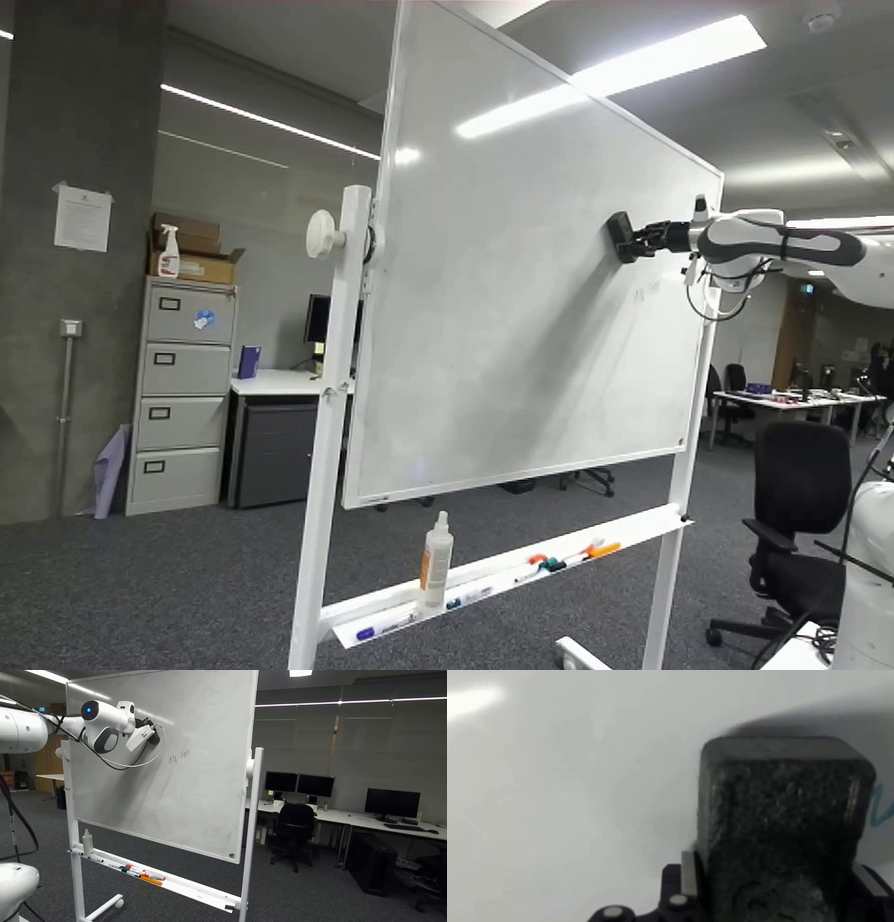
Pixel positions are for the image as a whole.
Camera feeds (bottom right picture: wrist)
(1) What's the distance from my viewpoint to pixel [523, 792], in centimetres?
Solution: Measured from the camera, pixel [523, 792] is 16.4cm away.
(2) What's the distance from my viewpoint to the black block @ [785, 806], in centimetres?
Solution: Measured from the camera, the black block @ [785, 806] is 13.3cm away.
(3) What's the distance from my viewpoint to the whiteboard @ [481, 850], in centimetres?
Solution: Measured from the camera, the whiteboard @ [481, 850] is 17.0cm away.
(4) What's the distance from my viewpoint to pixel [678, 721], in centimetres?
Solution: Measured from the camera, pixel [678, 721] is 16.4cm away.
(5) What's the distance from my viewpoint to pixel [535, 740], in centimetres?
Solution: Measured from the camera, pixel [535, 740] is 15.9cm away.
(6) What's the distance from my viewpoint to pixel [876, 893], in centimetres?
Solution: Measured from the camera, pixel [876, 893] is 13.0cm away.
